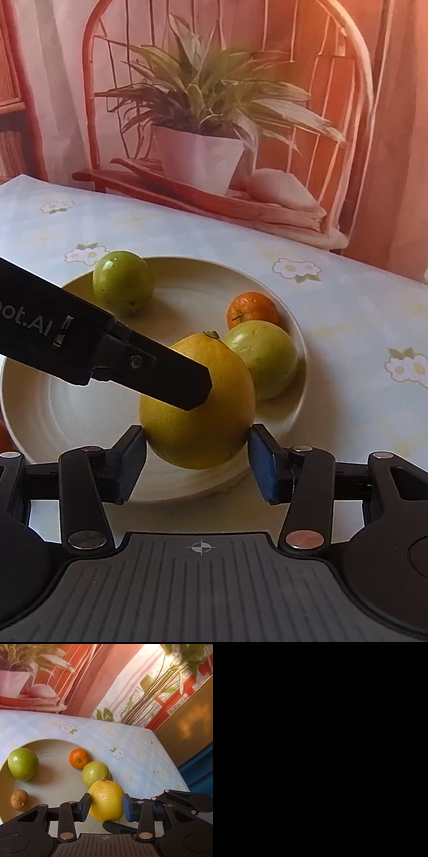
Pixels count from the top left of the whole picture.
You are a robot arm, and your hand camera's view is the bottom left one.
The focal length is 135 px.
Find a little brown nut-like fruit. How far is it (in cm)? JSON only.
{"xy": [19, 799], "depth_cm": 13.6}
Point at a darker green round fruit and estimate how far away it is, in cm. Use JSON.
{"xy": [23, 764], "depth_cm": 15.0}
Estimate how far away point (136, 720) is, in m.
0.574
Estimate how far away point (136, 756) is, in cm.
37.1
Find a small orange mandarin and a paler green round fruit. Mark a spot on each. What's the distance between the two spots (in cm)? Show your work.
Small orange mandarin: at (79, 758), depth ≈ 22.3 cm
Paler green round fruit: at (95, 774), depth ≈ 20.7 cm
Offset across the image ≈ 3.8 cm
Depth offset = 22.3 − 20.7 = 1.6 cm
Distance = √(offset across the image² + depth offset²) = √(3.8² + 1.6²) = 4.1 cm
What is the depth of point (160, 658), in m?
0.313
